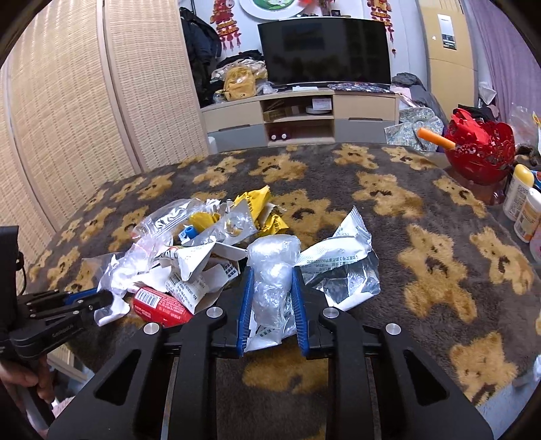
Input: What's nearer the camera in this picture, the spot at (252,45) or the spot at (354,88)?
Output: spot at (354,88)
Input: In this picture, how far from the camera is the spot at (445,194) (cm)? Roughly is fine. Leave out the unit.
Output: 26
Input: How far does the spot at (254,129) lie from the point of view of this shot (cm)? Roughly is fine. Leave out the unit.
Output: 143
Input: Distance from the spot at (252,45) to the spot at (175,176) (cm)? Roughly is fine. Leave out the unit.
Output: 174
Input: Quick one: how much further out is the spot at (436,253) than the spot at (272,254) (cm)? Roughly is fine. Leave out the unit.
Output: 5
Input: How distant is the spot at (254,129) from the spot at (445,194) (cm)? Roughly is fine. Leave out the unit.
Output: 140
